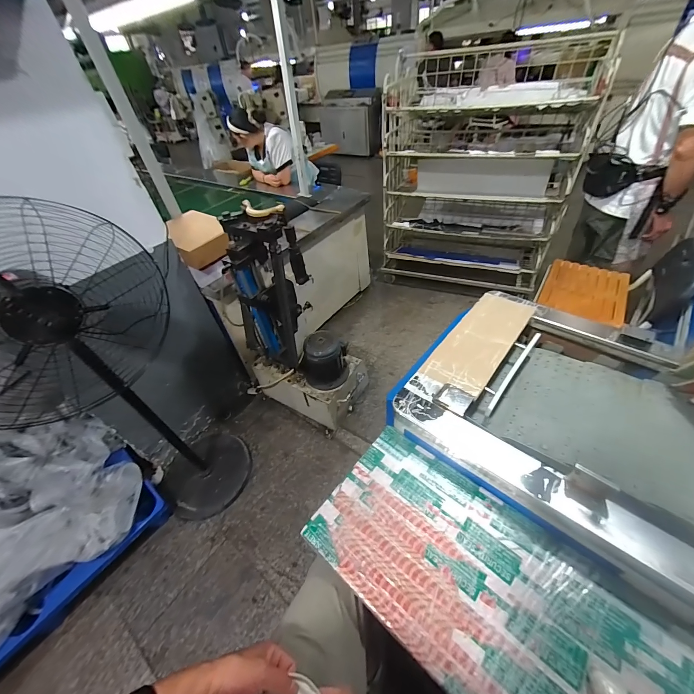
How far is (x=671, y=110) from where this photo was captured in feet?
3.54

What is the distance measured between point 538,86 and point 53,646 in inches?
126.49

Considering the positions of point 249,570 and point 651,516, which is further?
point 249,570

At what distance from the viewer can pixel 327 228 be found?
174.2cm

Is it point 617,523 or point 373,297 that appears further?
point 373,297

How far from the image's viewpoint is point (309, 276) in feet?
4.57

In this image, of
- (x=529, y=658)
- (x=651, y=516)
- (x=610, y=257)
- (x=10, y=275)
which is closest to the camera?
(x=529, y=658)

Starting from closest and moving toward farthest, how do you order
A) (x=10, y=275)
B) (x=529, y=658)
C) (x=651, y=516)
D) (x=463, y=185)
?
1. (x=529, y=658)
2. (x=651, y=516)
3. (x=10, y=275)
4. (x=463, y=185)

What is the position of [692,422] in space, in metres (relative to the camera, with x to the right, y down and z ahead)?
(0.784, 0.172, 0.685)

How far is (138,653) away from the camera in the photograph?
108.1cm

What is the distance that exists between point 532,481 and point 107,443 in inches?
72.47

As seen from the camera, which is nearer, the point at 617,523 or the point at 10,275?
the point at 617,523

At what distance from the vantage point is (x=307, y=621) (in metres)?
0.57

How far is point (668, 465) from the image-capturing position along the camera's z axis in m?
0.61

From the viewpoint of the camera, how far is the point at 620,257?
1382mm

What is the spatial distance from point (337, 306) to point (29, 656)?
6.759 feet

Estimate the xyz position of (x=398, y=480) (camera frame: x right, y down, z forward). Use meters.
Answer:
(0.118, 0.305, 0.689)

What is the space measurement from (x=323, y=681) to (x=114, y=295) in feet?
3.65

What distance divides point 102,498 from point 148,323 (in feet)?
2.38

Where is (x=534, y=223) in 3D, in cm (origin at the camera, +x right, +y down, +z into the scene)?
(124.7, -82.1, 200.6)

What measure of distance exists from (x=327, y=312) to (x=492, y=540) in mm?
1660

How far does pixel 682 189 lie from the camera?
1.13 metres

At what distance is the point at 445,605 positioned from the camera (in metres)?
0.53
